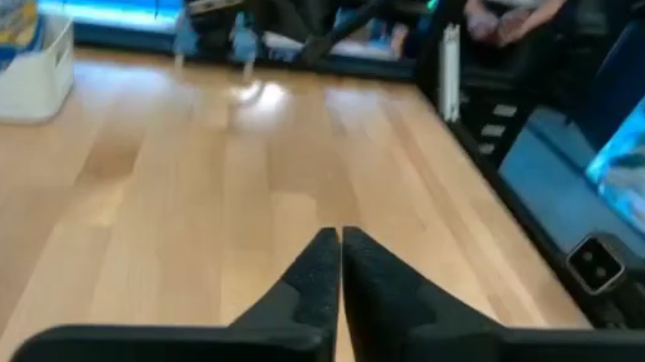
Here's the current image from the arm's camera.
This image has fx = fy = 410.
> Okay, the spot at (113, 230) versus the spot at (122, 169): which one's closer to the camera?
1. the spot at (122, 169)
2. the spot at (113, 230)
2. the spot at (113, 230)
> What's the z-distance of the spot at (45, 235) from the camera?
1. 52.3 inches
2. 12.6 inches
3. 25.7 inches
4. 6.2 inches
2. 12.6 inches
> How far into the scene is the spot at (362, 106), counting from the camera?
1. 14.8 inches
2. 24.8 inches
2. 24.8 inches
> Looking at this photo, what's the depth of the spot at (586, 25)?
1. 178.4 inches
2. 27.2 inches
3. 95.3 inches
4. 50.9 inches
2. 27.2 inches
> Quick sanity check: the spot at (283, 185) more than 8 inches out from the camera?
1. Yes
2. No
1. Yes
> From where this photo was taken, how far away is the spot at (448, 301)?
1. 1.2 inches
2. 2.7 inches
2. 2.7 inches
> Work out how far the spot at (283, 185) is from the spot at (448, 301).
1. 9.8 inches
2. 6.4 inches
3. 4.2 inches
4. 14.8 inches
4. 14.8 inches
